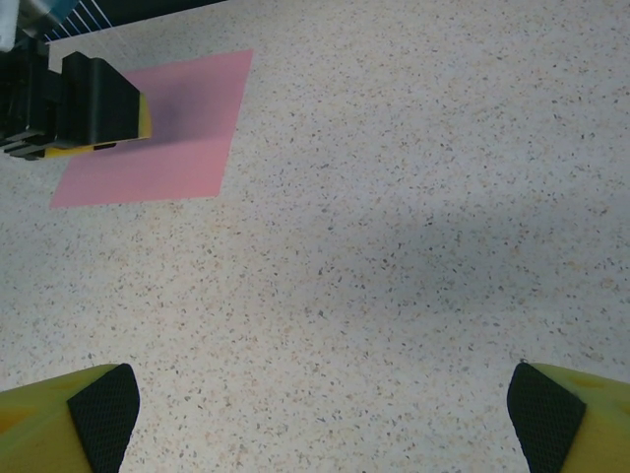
In the comparison between pixel [96, 94] and pixel [279, 100], the closer to the camera is pixel [96, 94].
The distance between the lens and pixel [447, 86] is 33.7 centimeters.
The camera is separated from pixel [425, 305] by 25.6 centimeters.
